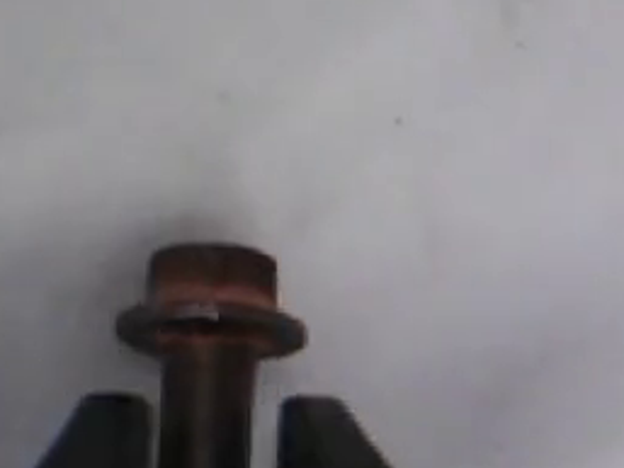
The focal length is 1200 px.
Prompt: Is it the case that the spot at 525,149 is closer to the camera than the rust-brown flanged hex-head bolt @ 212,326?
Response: no

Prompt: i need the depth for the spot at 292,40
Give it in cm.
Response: It's about 13.2 cm away.

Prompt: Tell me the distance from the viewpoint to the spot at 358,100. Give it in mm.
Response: Looks like 138 mm.

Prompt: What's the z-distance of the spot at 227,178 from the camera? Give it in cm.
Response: Maybe 13.2 cm.

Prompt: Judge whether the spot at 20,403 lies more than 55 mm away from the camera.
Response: yes

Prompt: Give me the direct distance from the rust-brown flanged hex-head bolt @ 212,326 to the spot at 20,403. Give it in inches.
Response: That's roughly 1.0 in.

